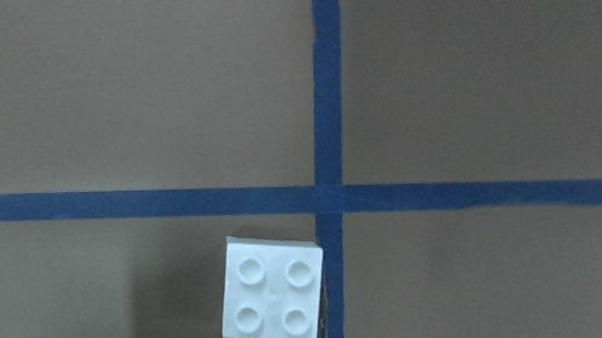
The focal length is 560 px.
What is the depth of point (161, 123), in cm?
19.9
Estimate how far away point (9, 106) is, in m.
0.198
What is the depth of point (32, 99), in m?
0.198
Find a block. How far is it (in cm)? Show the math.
Location: (272, 274)
Endpoints: (225, 287), (319, 292)
Size in pixels = √((319 − 225)² + (292 − 287)²) = 94 px
Real size ≈ 3.1 cm
Distance = focal length × real size / size in pixels = 560 × 3.1 / 94 = 18.5 cm
